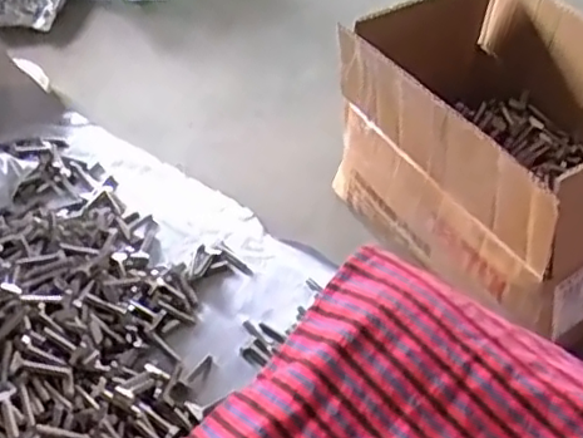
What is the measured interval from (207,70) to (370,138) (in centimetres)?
43.1

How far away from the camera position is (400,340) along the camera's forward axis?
373mm

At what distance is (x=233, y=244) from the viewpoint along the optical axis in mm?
937

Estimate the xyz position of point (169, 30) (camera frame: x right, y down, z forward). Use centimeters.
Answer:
(-20.8, -32.3, 126.3)

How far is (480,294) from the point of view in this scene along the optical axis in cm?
76.2

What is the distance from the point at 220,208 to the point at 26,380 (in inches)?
13.38

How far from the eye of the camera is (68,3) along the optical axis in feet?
4.329

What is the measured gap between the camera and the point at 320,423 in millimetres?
354

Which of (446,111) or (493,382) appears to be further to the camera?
(446,111)

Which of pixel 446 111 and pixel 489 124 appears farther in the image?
pixel 489 124

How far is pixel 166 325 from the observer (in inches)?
33.39

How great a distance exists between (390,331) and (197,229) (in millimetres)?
611

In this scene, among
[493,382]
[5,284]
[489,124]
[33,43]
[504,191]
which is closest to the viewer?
[493,382]

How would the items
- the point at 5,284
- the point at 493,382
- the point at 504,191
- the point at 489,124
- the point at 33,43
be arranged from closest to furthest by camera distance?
the point at 493,382 → the point at 504,191 → the point at 5,284 → the point at 489,124 → the point at 33,43

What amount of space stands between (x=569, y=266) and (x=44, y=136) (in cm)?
75.3

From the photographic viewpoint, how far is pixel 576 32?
756mm

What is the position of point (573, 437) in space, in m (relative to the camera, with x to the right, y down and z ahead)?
(0.133, 0.103, 0.345)

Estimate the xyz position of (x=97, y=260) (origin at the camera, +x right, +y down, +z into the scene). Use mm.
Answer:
(-223, 47, 864)

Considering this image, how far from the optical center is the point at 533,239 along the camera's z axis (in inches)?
25.43

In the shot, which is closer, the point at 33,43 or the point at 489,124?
the point at 489,124

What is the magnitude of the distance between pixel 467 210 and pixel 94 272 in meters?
0.421

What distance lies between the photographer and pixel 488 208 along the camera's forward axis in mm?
693

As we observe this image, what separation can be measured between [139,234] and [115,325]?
0.509 ft
